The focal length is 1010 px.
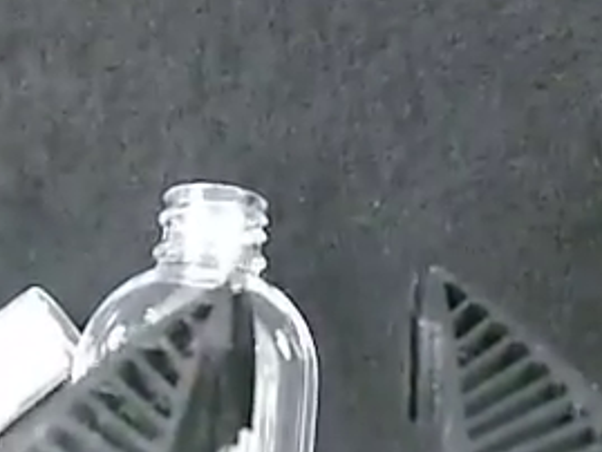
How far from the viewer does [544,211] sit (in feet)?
0.644

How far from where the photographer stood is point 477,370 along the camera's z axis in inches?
4.58

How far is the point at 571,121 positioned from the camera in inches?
7.87

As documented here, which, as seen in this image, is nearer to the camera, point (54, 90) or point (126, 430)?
point (126, 430)

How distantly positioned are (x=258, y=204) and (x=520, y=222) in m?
0.052

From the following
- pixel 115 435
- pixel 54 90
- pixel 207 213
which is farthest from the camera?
pixel 54 90

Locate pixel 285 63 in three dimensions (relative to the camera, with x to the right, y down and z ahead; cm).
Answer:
(-0.3, -3.4, 21.1)

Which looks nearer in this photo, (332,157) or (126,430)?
(126,430)

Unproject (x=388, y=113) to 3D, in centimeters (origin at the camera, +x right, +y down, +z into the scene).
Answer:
(1.8, -2.3, 20.5)

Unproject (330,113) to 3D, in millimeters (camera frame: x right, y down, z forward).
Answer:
(6, -23, 207)

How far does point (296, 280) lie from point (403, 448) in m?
0.038

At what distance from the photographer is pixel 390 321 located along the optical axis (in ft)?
0.640

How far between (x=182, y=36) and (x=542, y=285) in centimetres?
9.1

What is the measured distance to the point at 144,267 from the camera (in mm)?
204

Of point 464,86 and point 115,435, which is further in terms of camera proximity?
point 464,86

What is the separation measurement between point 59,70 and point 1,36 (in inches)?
0.64

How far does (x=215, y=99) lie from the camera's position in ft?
0.691

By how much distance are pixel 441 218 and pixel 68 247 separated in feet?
0.248

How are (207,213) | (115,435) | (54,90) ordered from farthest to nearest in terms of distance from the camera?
(54,90) → (207,213) → (115,435)

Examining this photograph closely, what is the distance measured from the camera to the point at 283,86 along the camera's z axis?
0.687 feet

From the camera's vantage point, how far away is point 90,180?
0.210 metres

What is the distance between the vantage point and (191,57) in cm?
21.4

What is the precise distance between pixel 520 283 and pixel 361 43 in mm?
59
